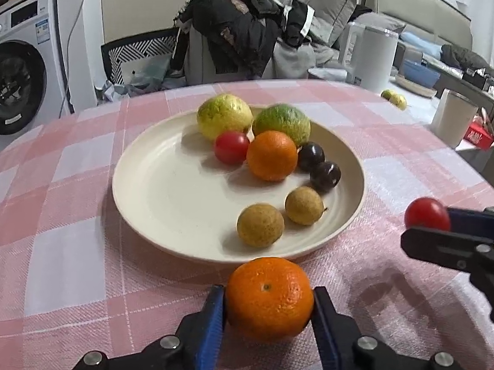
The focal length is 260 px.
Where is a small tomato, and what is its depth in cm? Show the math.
Position in the image: (231, 147)
Edge pixels: (226, 165), (234, 131)
Size in pixels = √((234 - 226)² + (165 - 131)²) = 35 px
True size ≈ 3.0 cm
Depth = focal length · true size / size in pixels = 260 · 3.0 / 35 = 22.3 cm
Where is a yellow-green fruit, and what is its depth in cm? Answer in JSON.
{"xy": [224, 115], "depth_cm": 21.6}
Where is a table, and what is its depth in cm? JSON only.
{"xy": [61, 255], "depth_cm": 15.1}
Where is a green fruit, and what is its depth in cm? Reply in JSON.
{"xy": [284, 121], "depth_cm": 20.7}
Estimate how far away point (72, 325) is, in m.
0.120
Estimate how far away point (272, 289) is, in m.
0.110
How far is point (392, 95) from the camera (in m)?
0.624
